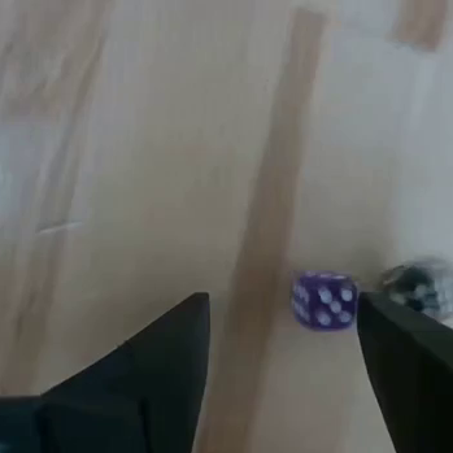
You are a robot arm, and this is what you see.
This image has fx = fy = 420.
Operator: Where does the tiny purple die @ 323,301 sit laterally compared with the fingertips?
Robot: Right by 9mm
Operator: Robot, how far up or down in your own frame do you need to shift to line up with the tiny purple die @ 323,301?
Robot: Up by 3mm
